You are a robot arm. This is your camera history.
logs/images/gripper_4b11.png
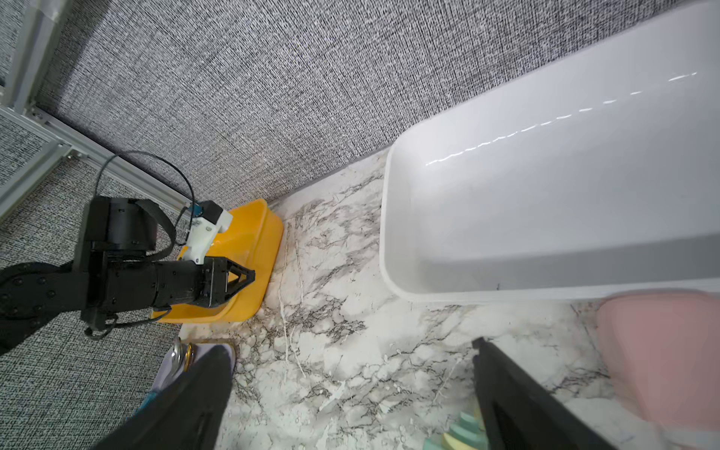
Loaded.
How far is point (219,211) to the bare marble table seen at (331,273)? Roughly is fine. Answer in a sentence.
Between point (219,211) and the bare marble table seen at (331,273), the distance is 20 cm.
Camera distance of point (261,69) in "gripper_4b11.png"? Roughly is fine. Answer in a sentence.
Along the camera's viewing axis, point (261,69) in "gripper_4b11.png" is 46 cm out.
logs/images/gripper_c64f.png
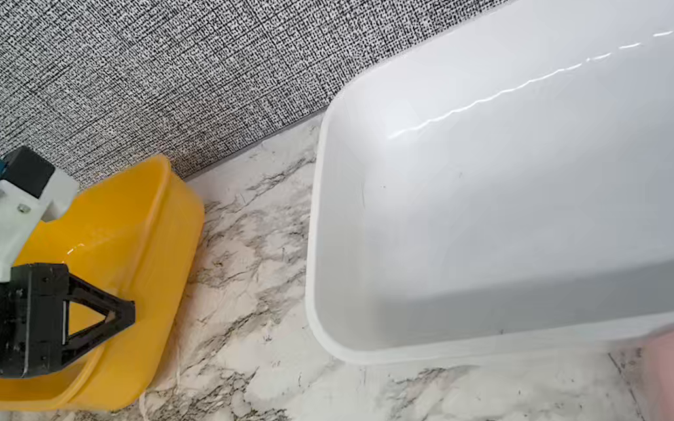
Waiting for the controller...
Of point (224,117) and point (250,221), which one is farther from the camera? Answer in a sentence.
Of point (250,221) and point (224,117), the one sitting further away is point (224,117).
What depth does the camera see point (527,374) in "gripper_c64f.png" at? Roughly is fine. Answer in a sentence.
Point (527,374) in "gripper_c64f.png" sits 27 cm from the camera.
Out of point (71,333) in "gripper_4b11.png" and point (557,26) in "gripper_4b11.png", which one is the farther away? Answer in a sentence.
Out of point (71,333) in "gripper_4b11.png" and point (557,26) in "gripper_4b11.png", the one further from the camera is point (71,333) in "gripper_4b11.png".
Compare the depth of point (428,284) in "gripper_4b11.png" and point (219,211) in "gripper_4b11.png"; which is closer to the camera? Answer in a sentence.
Depth-wise, of point (428,284) in "gripper_4b11.png" and point (219,211) in "gripper_4b11.png", the nearer is point (428,284) in "gripper_4b11.png".
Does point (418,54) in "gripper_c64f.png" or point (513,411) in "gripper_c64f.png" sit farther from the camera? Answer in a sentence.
Depth comparison of point (418,54) in "gripper_c64f.png" and point (513,411) in "gripper_c64f.png": the farther is point (418,54) in "gripper_c64f.png".
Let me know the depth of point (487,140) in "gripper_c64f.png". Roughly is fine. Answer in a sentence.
Point (487,140) in "gripper_c64f.png" appears at a camera distance of 38 cm.
